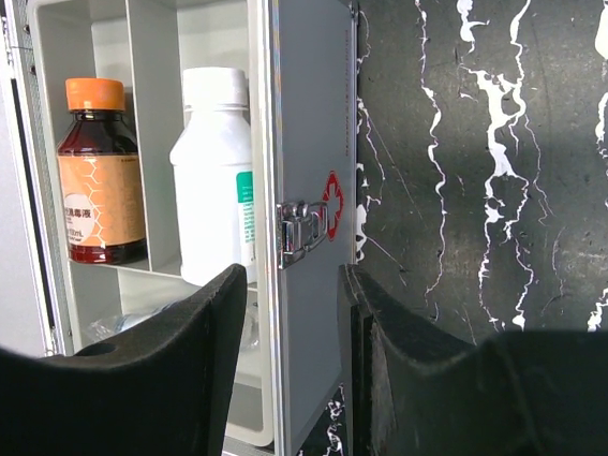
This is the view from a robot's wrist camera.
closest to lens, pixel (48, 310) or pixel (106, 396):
pixel (106, 396)
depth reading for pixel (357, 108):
275 mm
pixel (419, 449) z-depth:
62 mm
